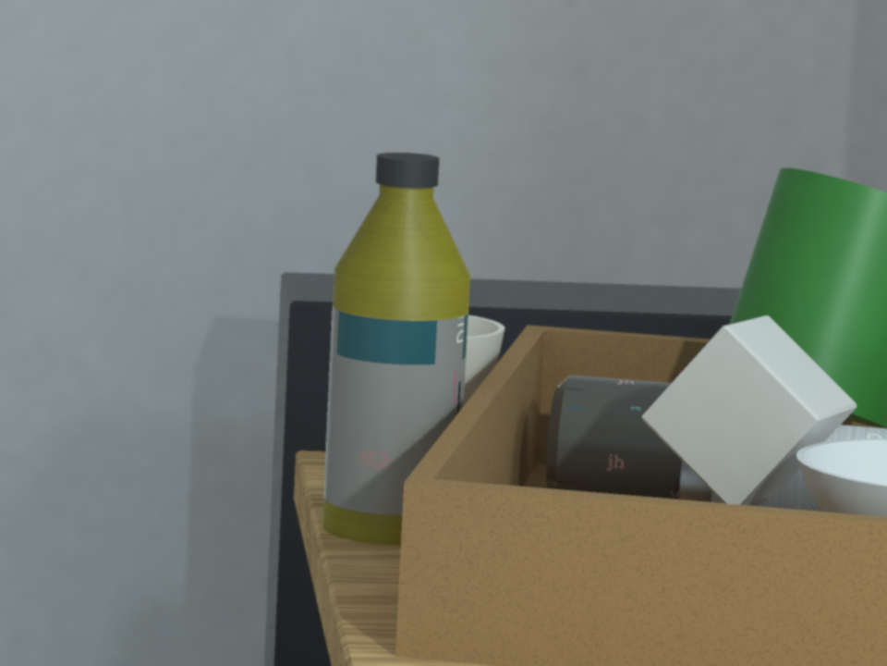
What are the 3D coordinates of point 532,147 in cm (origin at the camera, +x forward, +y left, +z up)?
(420.1, -11.1, 23.1)

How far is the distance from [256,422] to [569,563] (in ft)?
9.16

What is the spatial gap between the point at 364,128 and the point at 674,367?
94.26 inches

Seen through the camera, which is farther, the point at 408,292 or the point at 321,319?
the point at 321,319

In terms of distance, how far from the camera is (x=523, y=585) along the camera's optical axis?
1.40 meters

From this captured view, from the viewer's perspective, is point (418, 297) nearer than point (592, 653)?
No

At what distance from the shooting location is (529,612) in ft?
4.61

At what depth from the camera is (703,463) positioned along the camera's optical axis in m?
1.52

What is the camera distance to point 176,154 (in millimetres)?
4089

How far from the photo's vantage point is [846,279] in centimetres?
164.4

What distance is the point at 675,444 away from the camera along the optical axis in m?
1.53

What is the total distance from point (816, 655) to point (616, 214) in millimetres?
2871

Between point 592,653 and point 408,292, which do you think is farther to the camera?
point 408,292

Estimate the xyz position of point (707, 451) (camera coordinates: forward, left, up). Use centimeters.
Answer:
(152.0, -11.9, -5.4)

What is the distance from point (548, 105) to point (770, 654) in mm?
2836

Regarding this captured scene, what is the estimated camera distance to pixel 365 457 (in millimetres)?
1604

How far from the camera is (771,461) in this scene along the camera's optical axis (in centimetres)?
150.8
